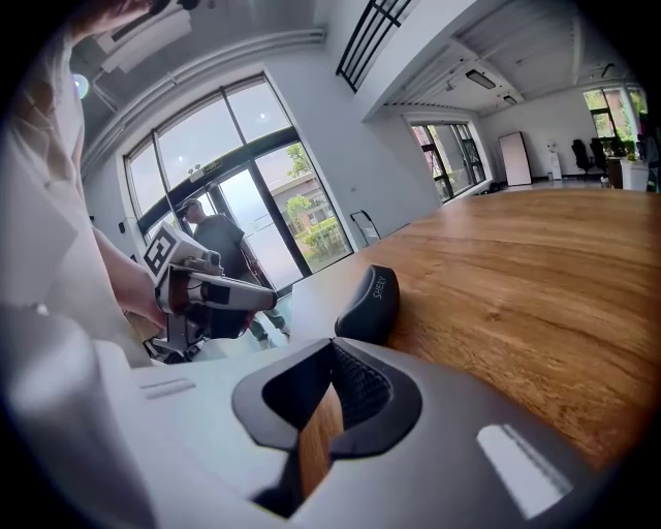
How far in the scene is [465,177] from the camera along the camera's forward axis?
10.501 ft

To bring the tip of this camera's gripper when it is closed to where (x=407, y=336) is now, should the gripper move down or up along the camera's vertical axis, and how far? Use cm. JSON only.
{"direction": "down", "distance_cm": 4.2}

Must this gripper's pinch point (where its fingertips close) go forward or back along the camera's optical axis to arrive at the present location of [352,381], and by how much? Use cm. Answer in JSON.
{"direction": "back", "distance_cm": 3.0}

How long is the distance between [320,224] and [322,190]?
61.8 cm

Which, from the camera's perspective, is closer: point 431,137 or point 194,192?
point 194,192

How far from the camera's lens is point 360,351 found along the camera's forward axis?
8.4 centimetres

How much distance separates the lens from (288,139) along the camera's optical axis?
228.2cm

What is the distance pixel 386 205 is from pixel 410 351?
2756 mm

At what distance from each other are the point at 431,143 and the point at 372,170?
2.225m

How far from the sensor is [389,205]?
8.362ft

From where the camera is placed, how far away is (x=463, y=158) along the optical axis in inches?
121.96

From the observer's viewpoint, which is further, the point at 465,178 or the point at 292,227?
the point at 465,178

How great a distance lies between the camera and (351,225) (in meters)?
2.488

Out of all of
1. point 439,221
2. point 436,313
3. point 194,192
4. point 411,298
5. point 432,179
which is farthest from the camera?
point 432,179

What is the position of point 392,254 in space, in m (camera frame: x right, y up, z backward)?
(0.177, 0.023, -0.440)

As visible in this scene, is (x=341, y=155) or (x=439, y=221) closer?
(x=439, y=221)

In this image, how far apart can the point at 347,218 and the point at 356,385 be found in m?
2.521

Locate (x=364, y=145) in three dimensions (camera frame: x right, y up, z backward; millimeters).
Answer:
(538, 2004, -2273)

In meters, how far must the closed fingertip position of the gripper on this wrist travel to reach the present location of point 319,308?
0.254

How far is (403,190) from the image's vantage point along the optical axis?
2563 millimetres

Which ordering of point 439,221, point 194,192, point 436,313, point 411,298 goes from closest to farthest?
1. point 436,313
2. point 411,298
3. point 439,221
4. point 194,192

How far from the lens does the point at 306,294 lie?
0.465 m

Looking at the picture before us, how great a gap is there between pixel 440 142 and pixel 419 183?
1833 millimetres

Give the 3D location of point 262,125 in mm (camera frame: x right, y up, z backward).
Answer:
(-1242, 2447, -2118)

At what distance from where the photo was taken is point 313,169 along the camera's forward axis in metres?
2.539

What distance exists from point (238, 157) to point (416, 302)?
3215 mm

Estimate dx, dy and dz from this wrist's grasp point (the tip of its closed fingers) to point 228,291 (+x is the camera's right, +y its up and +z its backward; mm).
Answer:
(-98, 23, -33)
